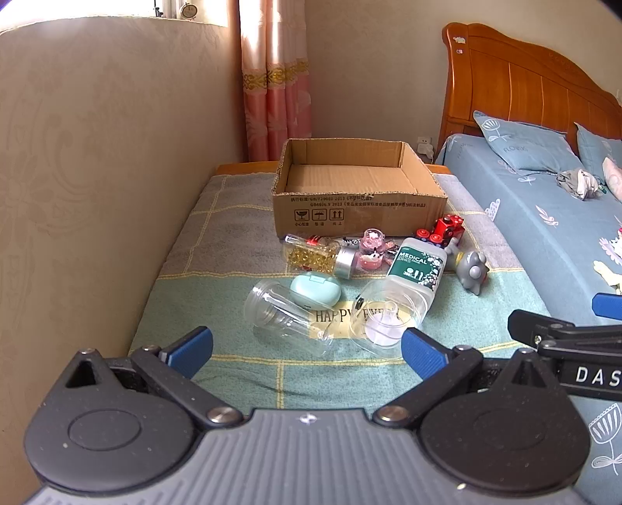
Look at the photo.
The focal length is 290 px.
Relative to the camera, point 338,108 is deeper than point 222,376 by 43.2 inches.
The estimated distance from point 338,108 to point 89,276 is 57.0 inches.
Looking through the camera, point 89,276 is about 9.3 inches away.
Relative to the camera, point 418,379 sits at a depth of 10.5 inches.
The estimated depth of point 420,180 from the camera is 18.9 inches.
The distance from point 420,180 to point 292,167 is 10.3 inches.
